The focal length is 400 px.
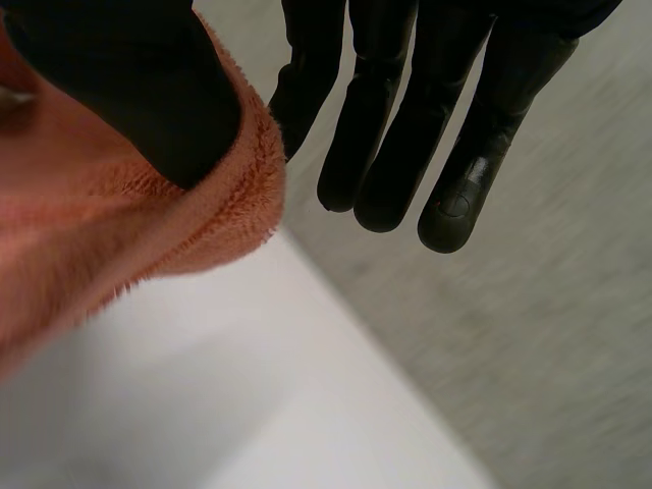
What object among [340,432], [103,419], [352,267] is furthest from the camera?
[352,267]

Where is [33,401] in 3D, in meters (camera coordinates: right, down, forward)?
(-0.185, 0.103, 0.254)

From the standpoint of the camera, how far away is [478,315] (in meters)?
0.652

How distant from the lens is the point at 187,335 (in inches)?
15.02

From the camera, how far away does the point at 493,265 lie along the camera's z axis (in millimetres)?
635

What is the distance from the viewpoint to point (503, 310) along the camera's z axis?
0.636m

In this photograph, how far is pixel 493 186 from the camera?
24.49 inches

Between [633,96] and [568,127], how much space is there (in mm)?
82

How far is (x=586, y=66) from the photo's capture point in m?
0.559

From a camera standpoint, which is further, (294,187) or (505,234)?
(294,187)

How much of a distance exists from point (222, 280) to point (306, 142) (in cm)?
35.7

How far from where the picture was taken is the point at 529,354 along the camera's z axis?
629 millimetres

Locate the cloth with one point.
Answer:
(123, 224)

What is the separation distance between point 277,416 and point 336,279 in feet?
1.180

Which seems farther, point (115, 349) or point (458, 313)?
point (458, 313)

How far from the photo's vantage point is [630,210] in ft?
1.830

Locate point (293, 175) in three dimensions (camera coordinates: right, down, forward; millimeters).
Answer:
(-53, -123, 754)

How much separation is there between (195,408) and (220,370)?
51mm
